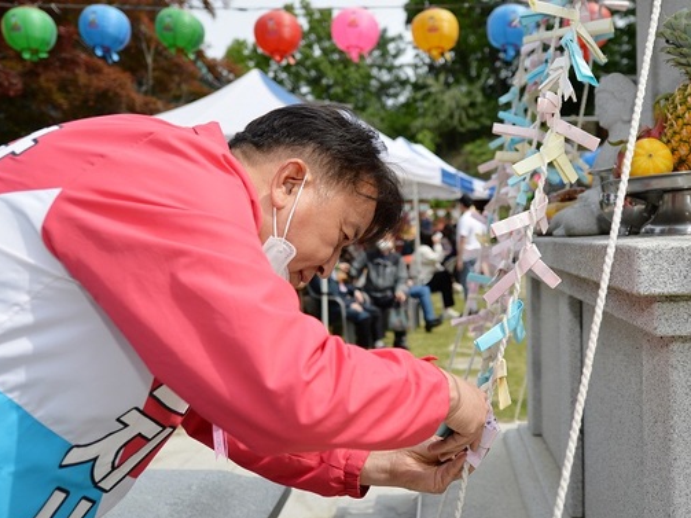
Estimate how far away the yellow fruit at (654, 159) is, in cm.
97.5
